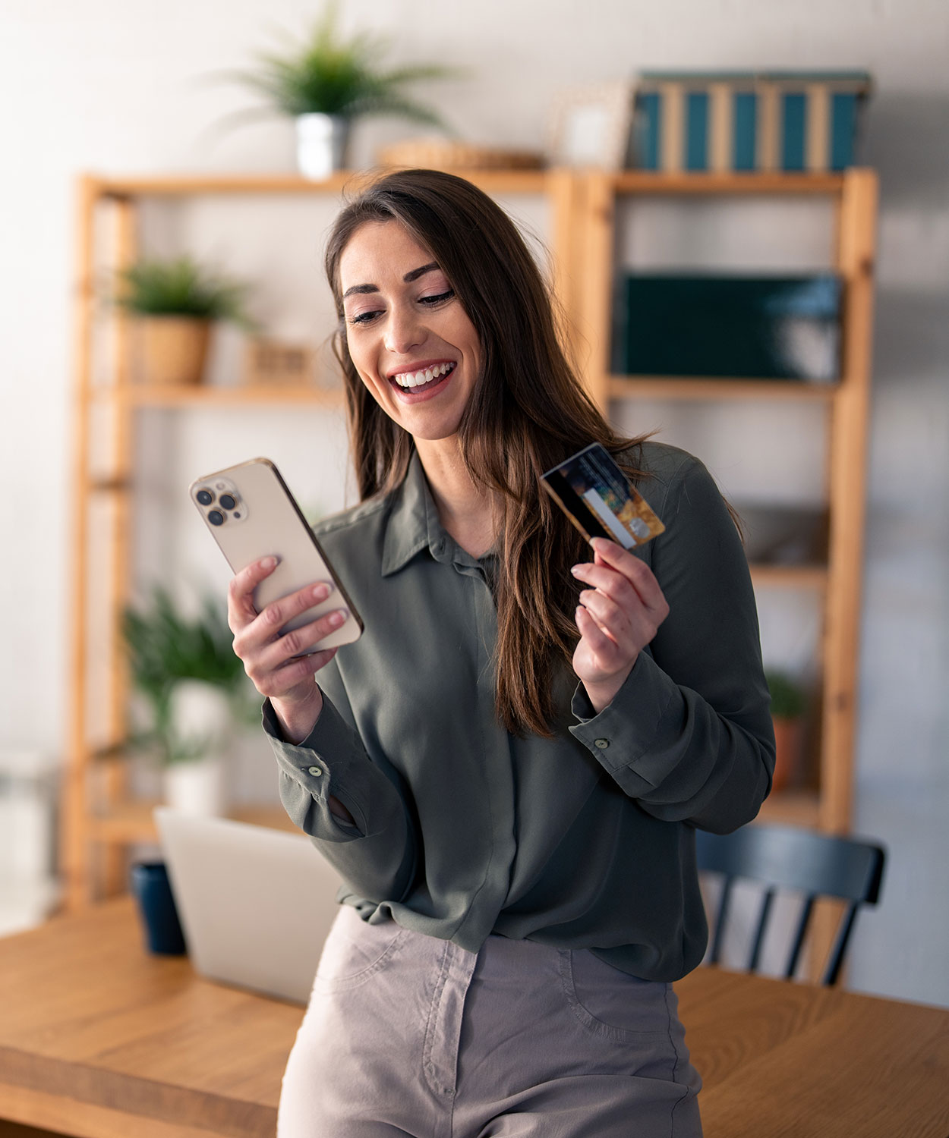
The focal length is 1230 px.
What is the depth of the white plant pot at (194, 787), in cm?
299.4
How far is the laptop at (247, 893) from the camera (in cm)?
135.7
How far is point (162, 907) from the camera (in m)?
1.484
